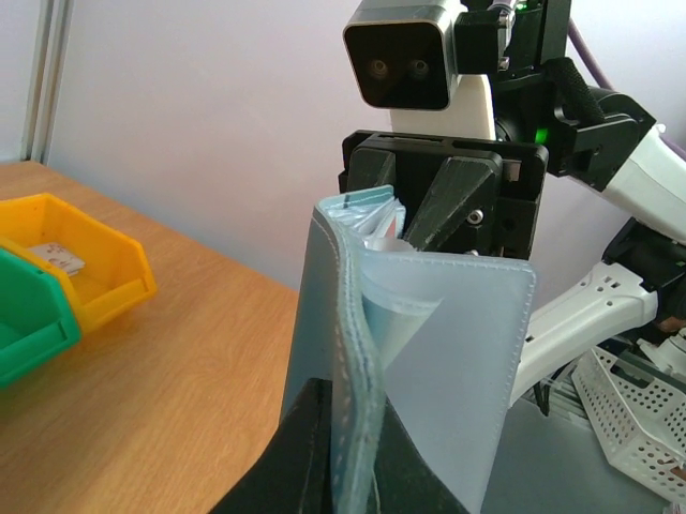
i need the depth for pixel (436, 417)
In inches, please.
4.6 inches
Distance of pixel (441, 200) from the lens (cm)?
17.1 centimeters
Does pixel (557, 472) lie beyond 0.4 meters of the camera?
yes
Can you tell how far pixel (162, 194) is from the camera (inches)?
29.5 inches
